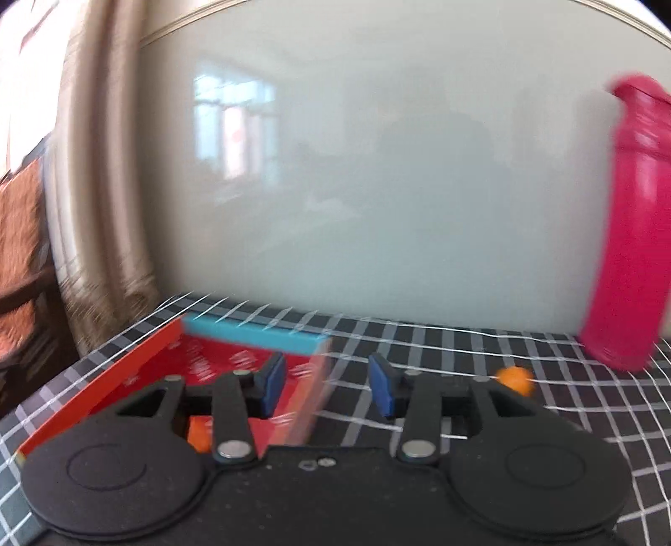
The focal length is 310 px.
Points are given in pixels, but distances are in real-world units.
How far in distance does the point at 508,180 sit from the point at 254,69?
1.363 ft

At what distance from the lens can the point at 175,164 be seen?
50.0cm

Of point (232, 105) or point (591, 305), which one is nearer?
point (591, 305)

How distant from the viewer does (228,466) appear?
0.168 ft

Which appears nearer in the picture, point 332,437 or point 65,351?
point 332,437

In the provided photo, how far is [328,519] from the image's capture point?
0.040m

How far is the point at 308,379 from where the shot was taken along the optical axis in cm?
23.1

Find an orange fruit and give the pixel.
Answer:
(197, 433)

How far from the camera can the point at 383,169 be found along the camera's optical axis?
1.328 ft

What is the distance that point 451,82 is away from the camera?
0.333 meters

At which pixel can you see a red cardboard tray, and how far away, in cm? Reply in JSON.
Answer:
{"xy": [105, 391], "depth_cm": 20.8}

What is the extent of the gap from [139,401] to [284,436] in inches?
4.91

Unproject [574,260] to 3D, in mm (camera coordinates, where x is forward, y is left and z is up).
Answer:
(352, -360, 37)

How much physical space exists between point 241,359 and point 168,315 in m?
0.208

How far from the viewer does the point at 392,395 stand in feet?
0.298

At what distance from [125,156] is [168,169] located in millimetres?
92

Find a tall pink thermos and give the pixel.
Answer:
[629, 235]

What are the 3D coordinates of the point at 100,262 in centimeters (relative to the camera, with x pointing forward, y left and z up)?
(47.7, 43.1, 4.4)

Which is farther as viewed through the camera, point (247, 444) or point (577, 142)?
point (577, 142)

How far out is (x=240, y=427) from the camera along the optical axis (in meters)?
0.064
